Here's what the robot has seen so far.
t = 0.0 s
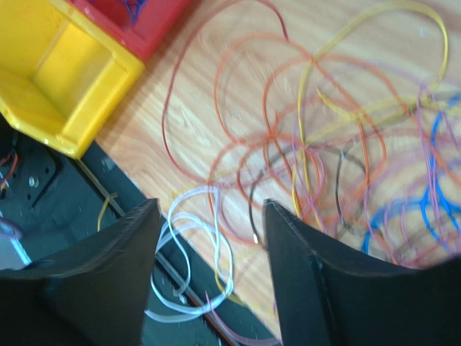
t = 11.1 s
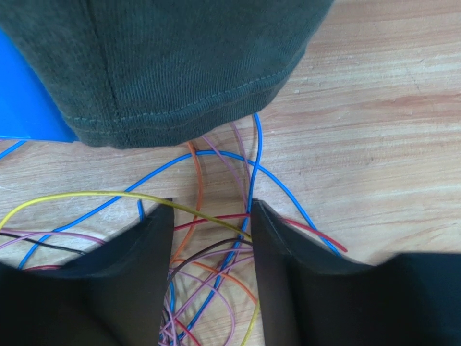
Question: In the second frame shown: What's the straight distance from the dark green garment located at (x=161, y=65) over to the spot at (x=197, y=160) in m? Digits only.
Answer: 0.093

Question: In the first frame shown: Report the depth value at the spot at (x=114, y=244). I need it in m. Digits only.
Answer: 0.088

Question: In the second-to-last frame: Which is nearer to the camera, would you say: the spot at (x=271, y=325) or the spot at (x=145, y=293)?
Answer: spot at (x=145, y=293)

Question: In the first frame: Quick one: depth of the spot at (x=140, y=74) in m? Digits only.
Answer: 0.327

